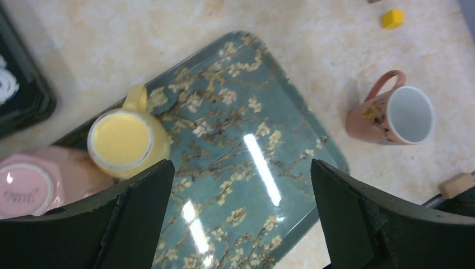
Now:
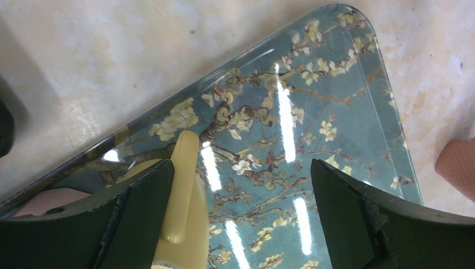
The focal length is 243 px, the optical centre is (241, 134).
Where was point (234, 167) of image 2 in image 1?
[194, 131]
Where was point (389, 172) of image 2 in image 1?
[311, 135]
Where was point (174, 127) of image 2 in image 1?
[152, 105]
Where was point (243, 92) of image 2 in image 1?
[194, 83]
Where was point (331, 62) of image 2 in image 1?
[245, 63]
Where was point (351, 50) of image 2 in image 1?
[256, 57]
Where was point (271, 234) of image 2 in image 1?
[231, 187]
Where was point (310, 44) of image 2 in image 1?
[230, 55]
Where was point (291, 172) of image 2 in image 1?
[235, 134]
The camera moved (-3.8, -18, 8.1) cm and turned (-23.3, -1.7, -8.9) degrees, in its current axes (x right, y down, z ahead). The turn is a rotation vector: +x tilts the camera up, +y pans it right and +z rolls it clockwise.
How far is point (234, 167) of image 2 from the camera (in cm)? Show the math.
In image 1: (194, 131)
Lens distortion: small
Without the rotation = (194, 131) rotated by (23.3, 1.7, 8.9) degrees = (207, 19)
Disparity in y = 19 - 167 = -148 px
Pixels from centre = 19 - 134 = -115 px
Depth = (focal length · move down - pixels from centre · move ahead) / disparity = (243 · (-18) - (-115) · 8.1) / (-148) = (-4374 - (-931.5)) / (-148) = -3442.5 / (-148) = 23.3 cm
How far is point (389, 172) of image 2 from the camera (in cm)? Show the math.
In image 1: (311, 135)
Lens distortion: small
Without the rotation = (311, 135) rotated by (23.3, 1.7, 8.9) degrees = (332, 43)
Disparity in y = 43 - 172 = -129 px
Pixels from centre = 43 - 134 = -91 px
Depth = (focal length · move down - pixels from centre · move ahead) / disparity = (243 · (-18) - (-91) · 8.1) / (-129) = (-4374 - (-737.1)) / (-129) = -3636.9 / (-129) = 28.2 cm
